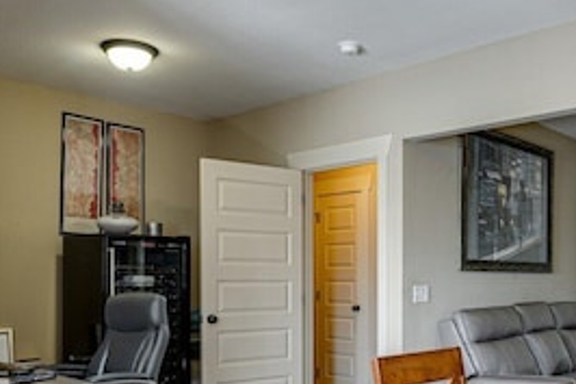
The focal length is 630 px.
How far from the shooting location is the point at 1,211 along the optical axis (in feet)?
15.4

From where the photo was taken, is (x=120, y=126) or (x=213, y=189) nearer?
(x=213, y=189)

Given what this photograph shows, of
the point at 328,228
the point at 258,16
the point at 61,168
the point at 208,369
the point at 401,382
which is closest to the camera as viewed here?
the point at 401,382

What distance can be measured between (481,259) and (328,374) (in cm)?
209

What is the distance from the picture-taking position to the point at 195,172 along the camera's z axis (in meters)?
5.78

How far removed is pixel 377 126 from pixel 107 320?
2.11 m

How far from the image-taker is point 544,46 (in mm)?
3400

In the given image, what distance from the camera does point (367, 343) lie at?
5495 millimetres

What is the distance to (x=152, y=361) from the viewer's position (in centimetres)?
358

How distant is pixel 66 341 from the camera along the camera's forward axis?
186 inches

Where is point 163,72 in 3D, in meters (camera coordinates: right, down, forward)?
(-0.78, -0.76, 4.56)

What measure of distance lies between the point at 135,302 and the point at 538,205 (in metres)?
3.36

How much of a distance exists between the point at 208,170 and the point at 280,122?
0.99 m

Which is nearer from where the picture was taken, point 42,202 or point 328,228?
point 42,202

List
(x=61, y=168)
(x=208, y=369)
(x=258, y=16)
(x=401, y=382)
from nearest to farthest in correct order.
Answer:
(x=401, y=382), (x=258, y=16), (x=208, y=369), (x=61, y=168)

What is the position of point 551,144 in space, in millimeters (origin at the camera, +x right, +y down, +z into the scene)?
(2381, -431, 5435)

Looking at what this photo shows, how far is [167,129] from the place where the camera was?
222 inches

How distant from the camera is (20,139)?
4847 millimetres

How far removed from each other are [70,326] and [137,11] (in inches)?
92.0

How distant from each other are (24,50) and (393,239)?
248 cm

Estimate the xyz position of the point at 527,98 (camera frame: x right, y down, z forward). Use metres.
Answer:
(1.35, -0.52, 3.44)

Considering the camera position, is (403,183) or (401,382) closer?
(401,382)

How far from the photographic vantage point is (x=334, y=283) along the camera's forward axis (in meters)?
5.87
